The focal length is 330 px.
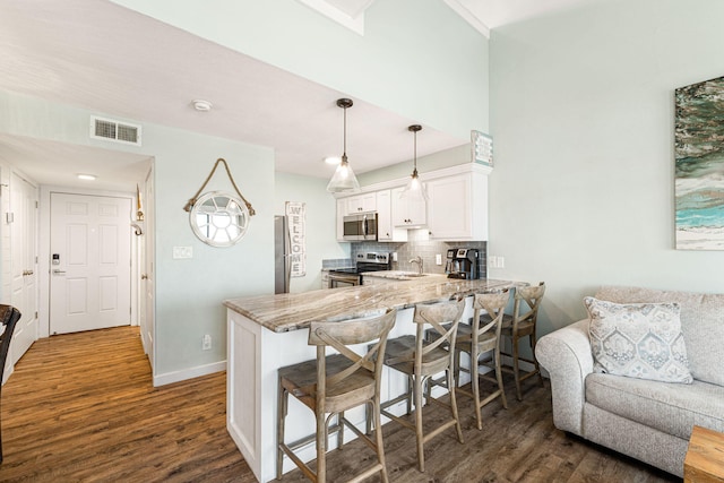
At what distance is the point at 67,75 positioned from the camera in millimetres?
2105

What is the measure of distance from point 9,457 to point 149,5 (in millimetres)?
2749

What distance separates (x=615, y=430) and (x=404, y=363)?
132cm

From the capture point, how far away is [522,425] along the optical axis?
2.36m

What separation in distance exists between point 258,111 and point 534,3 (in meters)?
2.82

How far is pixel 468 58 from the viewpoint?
3.40 m

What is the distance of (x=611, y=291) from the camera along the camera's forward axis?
2641mm

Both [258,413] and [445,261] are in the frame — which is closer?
[258,413]

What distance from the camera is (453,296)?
2480mm

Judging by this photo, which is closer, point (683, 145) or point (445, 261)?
point (683, 145)

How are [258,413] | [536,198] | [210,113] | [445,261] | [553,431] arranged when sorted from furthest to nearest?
[445,261], [536,198], [210,113], [553,431], [258,413]

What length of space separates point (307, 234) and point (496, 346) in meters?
3.37

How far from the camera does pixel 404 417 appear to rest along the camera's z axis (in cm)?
244

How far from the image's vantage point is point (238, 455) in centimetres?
202

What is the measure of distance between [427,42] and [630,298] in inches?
106

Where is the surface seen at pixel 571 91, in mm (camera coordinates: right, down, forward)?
(1937, -1389, 3020)

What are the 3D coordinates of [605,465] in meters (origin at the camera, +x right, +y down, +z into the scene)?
(1.45, 1.33, 1.94)

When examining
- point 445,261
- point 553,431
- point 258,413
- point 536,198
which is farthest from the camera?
point 445,261

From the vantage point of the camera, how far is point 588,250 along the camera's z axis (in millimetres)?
2916

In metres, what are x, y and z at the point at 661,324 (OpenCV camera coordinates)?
(1.90, 0.52, 2.08)

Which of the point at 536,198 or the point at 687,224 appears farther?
the point at 536,198

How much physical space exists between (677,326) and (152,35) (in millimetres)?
3512

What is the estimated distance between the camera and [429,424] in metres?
2.34
